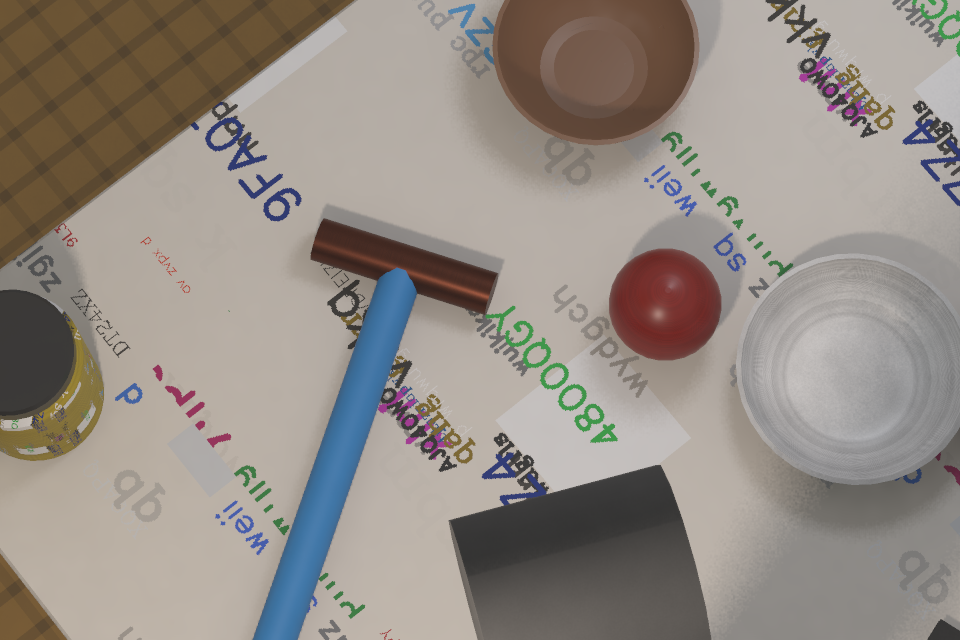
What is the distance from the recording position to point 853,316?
183.9 cm

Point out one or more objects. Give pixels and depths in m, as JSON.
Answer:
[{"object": "hammer", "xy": [359, 396], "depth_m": 1.808}, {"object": "ball", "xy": [665, 304], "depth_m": 1.778}]

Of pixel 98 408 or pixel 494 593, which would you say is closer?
pixel 494 593

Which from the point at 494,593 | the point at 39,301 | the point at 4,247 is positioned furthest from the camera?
the point at 4,247

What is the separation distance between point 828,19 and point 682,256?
0.656 feet

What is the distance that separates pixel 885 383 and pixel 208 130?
0.438m

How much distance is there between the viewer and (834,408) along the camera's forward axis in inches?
71.88

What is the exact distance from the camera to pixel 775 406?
182.1cm

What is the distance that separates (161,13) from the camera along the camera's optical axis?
265.0 centimetres

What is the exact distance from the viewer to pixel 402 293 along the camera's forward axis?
1.824 metres

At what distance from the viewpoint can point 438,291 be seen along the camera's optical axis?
71.94 inches

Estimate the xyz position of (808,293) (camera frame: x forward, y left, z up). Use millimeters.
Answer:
(1833, -196, 16)

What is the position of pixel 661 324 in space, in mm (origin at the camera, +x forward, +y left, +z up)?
(1781, -105, -3)

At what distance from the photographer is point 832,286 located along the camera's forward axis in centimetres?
183.4

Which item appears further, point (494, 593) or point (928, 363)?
point (928, 363)

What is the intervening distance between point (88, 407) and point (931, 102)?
545 mm

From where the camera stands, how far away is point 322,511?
1.791 m

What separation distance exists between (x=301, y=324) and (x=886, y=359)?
35.1cm
